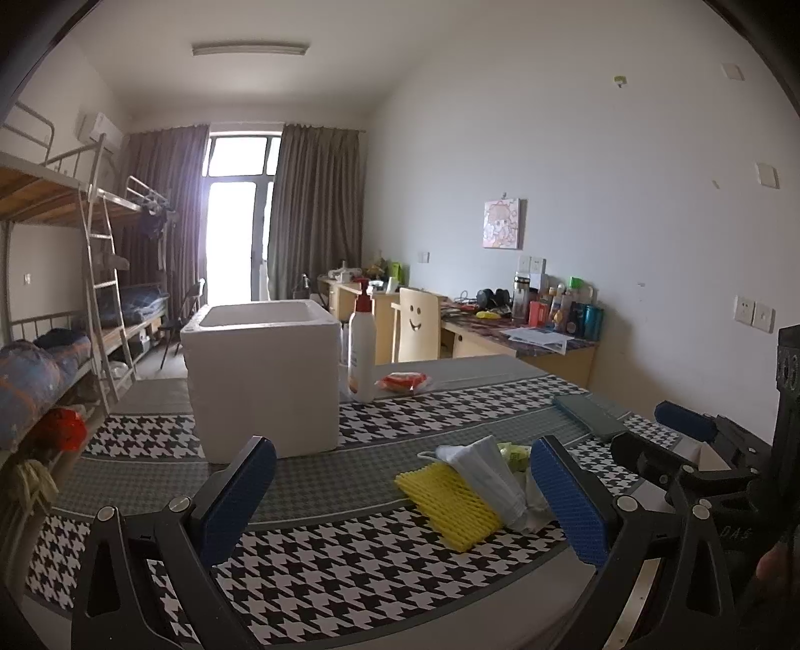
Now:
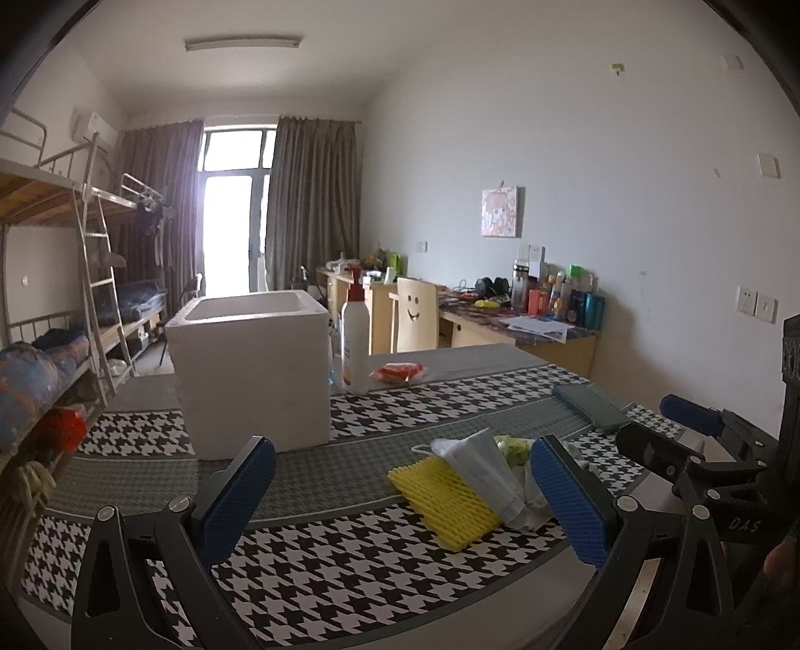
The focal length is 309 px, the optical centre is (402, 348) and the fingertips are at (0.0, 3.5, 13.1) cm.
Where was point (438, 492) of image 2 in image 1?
[443, 495]
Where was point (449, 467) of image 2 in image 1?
[454, 472]
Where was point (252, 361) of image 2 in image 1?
[264, 369]
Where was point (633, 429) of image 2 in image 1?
[628, 438]
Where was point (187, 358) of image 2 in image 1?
[200, 364]
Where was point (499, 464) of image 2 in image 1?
[502, 469]
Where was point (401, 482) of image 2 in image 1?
[408, 486]
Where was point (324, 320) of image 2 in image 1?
[334, 331]
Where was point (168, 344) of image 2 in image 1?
[171, 348]
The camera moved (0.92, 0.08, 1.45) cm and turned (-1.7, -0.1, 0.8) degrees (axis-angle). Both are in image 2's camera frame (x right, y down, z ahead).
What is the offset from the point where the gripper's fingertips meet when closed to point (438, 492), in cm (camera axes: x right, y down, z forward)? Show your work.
Same point in image 1: (443, 495)
Lens distortion: small
With the camera's turn undone = (443, 495) rotated by (1.7, 0.1, -0.8) degrees = (445, 483)
Disparity in y = 483 − 492 = -9 px, too small to triangulate
Depth by eye ≈ 26.5 cm
Right of the camera ≈ 3.4 cm
Down from the camera ≈ 13.4 cm
From the fingertips = (right, down, depth) − fingertips = (3.4, 13.4, 26.5) − (0.0, 3.5, 13.1) = (3.4, 9.9, 13.4) cm
Between the fingers? no
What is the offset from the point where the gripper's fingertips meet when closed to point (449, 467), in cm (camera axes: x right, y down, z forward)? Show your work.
Same point in image 1: (454, 472)
Lens distortion: small
With the camera's turn undone = (454, 472) rotated by (1.7, 0.1, -0.8) degrees = (456, 461)
Disparity in x = 456 − 449 = 7 px, too small to triangulate
Depth by eye ≈ 30.0 cm
Right of the camera ≈ 4.8 cm
Down from the camera ≈ 12.3 cm
From the fingertips = (right, down, depth) − fingertips = (4.8, 12.3, 30.0) − (0.0, 3.5, 13.1) = (4.8, 8.8, 16.9) cm
Between the fingers? no
